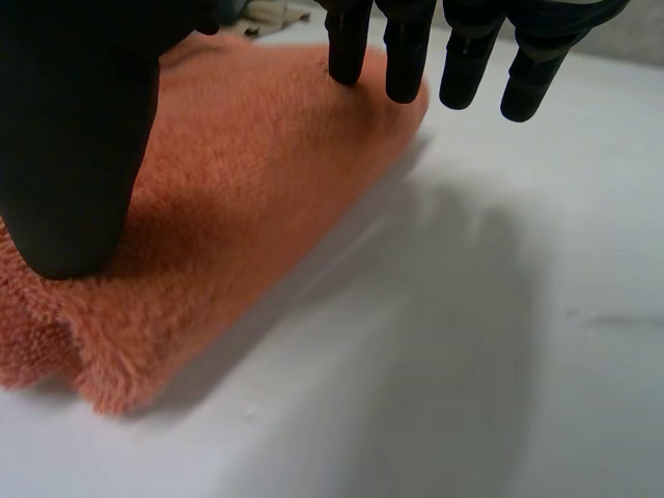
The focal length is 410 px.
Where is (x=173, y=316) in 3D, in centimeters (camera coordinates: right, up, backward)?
(-4.5, -2.1, -11.9)

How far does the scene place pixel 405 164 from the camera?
237mm

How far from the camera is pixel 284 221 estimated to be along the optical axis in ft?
0.502

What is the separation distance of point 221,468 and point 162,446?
17 mm

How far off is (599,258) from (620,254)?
0.49 inches

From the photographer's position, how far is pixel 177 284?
12.3cm

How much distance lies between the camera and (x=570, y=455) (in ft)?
0.350

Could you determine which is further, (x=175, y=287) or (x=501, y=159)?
(x=501, y=159)

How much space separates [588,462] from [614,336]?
5.3 centimetres

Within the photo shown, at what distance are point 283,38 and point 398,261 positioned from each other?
409 mm

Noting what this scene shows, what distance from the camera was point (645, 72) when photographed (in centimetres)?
47.0

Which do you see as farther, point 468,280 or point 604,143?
point 604,143

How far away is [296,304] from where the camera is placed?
0.147m

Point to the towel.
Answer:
[259, 155]

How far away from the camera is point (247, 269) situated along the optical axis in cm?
13.9

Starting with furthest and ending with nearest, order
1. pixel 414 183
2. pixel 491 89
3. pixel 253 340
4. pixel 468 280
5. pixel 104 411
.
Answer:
pixel 491 89 → pixel 414 183 → pixel 468 280 → pixel 253 340 → pixel 104 411

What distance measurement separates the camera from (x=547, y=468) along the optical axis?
0.104 m

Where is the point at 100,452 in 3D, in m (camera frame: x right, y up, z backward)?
(-0.060, -0.054, -0.106)
